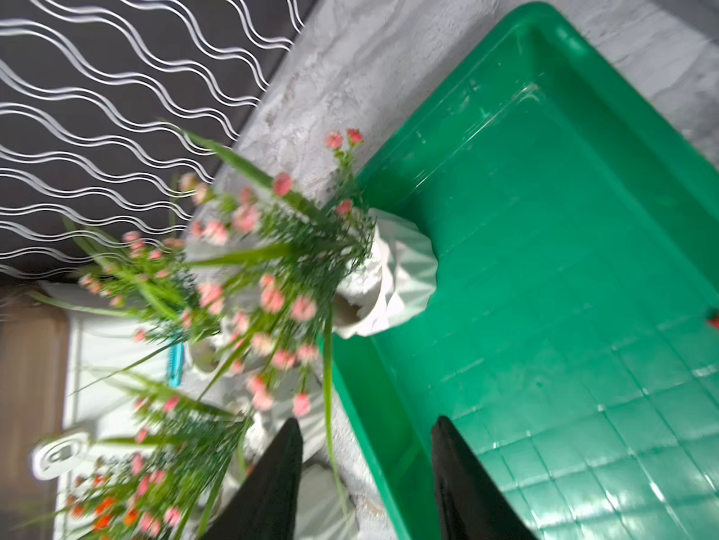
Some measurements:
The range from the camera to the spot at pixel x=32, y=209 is 40.1cm.
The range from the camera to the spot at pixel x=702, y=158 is 12.3cm.
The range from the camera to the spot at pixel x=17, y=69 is 29.4cm.
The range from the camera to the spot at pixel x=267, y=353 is 13.9cm.
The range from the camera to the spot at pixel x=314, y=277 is 15.8cm.
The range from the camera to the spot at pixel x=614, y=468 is 18.9cm.
